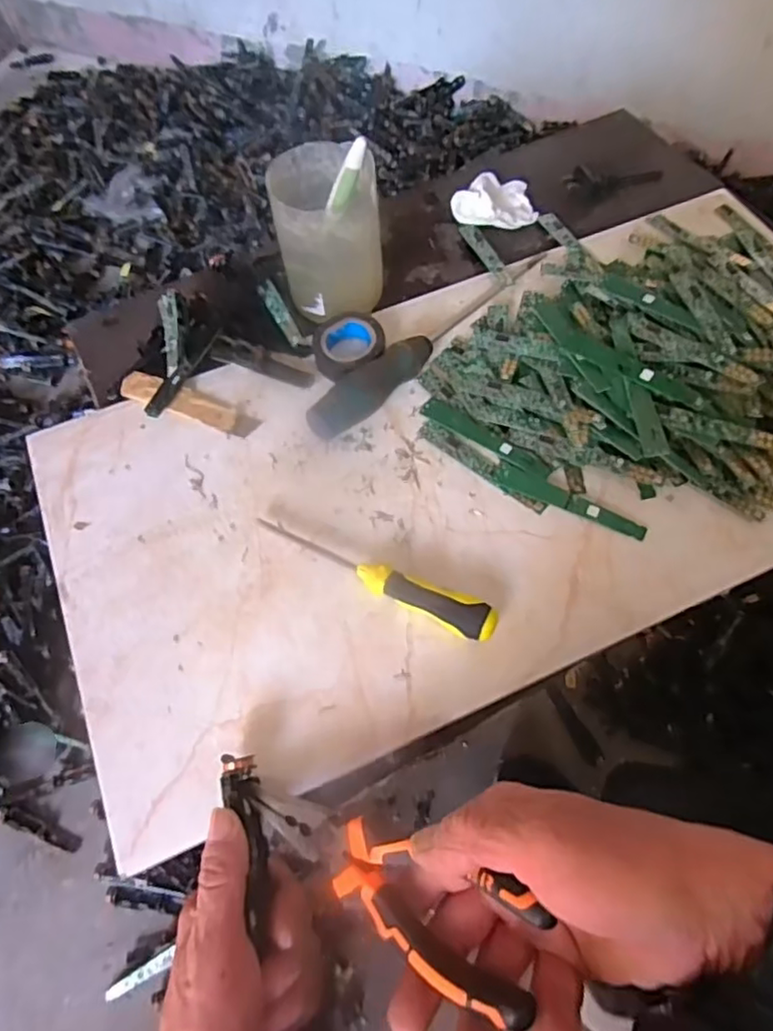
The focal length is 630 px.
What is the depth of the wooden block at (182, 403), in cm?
45.2
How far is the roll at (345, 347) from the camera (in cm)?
46.0
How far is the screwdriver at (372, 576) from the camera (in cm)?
37.1
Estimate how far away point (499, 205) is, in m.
0.533
